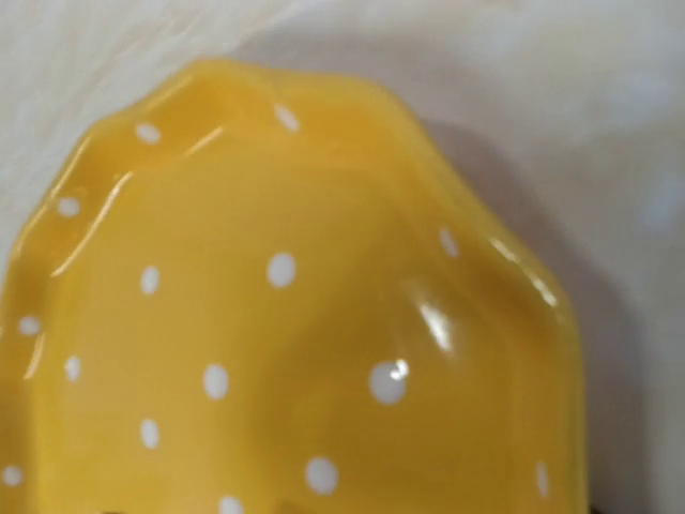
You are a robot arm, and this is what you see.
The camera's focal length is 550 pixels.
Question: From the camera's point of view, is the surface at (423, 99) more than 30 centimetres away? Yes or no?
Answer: No

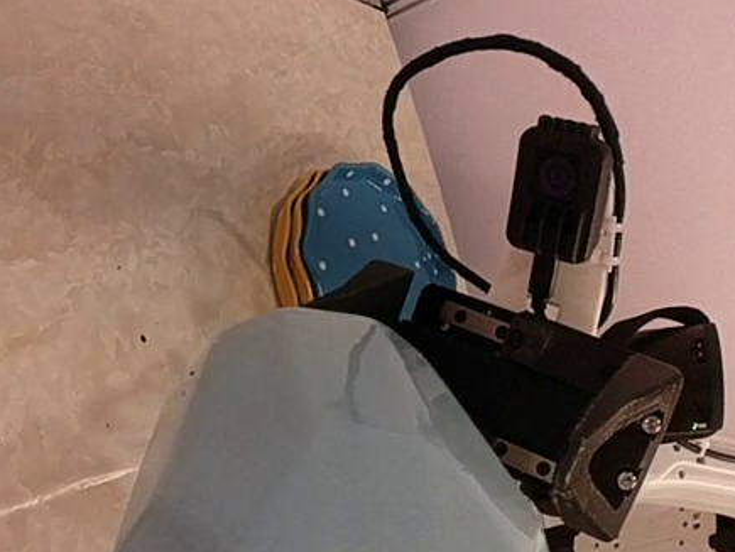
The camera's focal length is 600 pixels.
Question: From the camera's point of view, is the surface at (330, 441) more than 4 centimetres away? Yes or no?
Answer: Yes

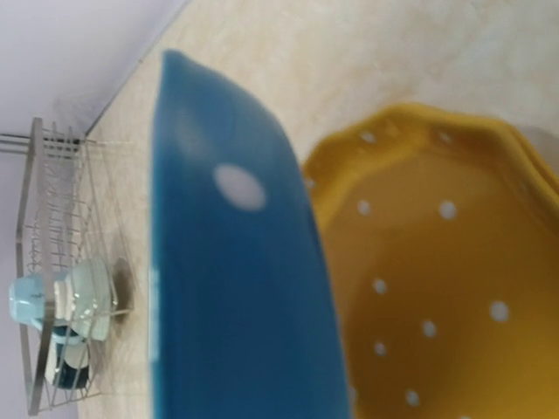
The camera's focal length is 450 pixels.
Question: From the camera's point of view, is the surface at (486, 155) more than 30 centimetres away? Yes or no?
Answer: No

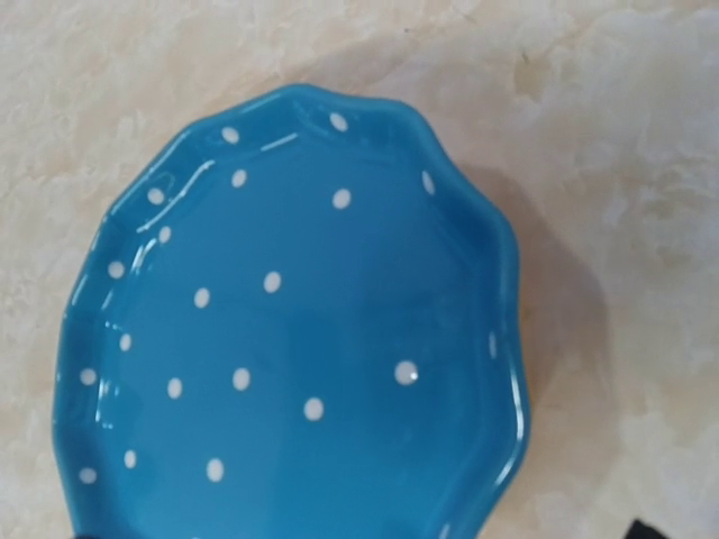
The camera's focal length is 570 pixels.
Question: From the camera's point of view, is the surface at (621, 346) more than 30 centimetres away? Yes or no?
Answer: No

